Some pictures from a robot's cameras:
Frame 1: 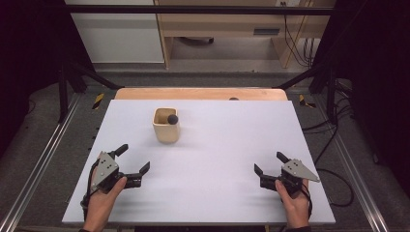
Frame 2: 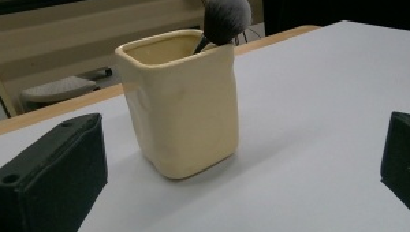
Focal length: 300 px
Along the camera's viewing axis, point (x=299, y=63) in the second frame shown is 47.0 centimetres out.
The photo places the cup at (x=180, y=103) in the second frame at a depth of 22.2 centimetres.
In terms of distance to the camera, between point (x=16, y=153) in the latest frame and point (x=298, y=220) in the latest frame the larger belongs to point (x=16, y=153) in the latest frame.
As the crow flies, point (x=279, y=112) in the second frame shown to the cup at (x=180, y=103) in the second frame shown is 16.1 centimetres.
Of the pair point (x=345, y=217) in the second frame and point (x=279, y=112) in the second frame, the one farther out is point (x=279, y=112) in the second frame.
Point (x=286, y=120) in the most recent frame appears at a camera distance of 33.0 centimetres.
